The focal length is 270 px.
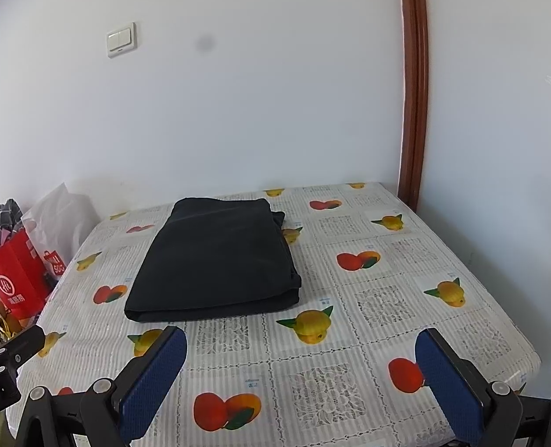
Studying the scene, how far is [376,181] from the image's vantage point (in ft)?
2.65

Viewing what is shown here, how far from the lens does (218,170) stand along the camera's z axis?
0.75 meters

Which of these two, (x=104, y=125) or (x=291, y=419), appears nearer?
(x=291, y=419)

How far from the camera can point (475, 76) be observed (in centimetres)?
43.4

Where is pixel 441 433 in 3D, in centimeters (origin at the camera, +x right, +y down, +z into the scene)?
(18.9, 24.3, 19.7)

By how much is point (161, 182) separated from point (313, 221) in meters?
0.45

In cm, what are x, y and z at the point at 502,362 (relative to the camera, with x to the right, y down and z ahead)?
(31.9, 19.1, 24.0)

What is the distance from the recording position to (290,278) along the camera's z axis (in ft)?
1.26

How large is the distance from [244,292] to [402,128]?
0.69 m

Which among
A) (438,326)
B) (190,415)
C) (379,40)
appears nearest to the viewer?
(190,415)

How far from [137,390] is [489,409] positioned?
107 millimetres

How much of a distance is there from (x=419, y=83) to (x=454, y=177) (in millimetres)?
305

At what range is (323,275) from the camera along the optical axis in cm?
46.3

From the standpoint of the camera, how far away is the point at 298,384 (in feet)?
0.94

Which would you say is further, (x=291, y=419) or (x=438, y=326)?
(x=438, y=326)

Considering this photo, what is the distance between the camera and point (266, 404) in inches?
10.46

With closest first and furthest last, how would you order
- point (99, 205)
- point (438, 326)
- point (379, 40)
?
point (438, 326), point (379, 40), point (99, 205)

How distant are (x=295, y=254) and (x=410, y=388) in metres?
0.33

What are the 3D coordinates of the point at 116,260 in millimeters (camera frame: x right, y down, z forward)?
(-365, 75, 535)

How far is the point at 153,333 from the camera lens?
0.37 m

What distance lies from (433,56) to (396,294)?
67.6 centimetres

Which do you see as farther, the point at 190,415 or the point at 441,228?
the point at 441,228

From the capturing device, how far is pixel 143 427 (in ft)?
0.20
